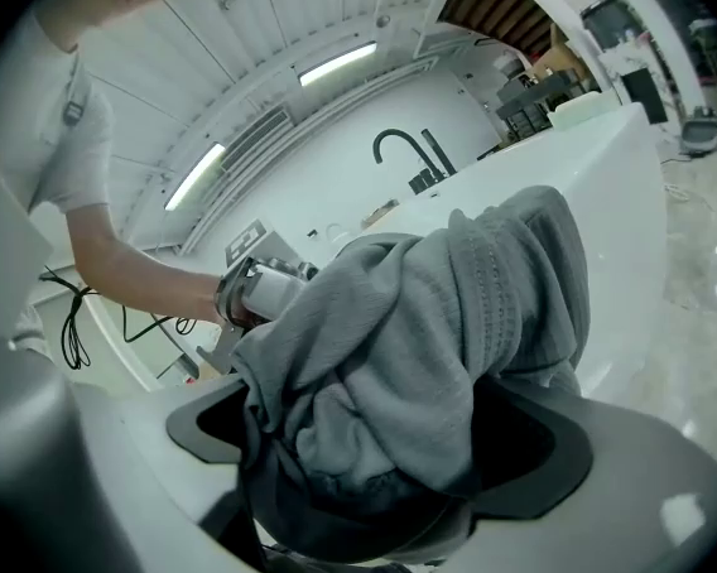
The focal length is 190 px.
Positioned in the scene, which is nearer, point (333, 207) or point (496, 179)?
point (496, 179)

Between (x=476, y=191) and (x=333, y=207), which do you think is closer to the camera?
(x=476, y=191)

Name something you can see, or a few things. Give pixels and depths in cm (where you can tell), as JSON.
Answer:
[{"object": "cloth", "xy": [431, 347]}, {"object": "black faucet", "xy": [422, 155], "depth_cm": 63.0}]

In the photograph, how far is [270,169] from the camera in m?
2.86

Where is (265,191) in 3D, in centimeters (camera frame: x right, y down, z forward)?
(-165.6, -168.4, 302.1)

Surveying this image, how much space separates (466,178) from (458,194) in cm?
7.6

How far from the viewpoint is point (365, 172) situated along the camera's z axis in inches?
118.06

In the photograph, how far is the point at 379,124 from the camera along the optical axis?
9.008 feet

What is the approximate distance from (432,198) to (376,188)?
2672 millimetres

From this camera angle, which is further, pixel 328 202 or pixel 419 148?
pixel 328 202

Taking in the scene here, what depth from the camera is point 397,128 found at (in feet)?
9.06

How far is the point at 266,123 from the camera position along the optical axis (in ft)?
6.60

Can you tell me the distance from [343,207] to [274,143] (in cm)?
153.7

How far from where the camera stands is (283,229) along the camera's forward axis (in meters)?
3.23

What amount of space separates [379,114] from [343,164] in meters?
1.16

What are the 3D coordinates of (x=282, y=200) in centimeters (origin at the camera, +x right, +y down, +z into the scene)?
(-135.0, -151.5, 308.7)

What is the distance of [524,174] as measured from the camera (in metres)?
0.27

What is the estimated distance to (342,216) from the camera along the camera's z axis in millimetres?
3200
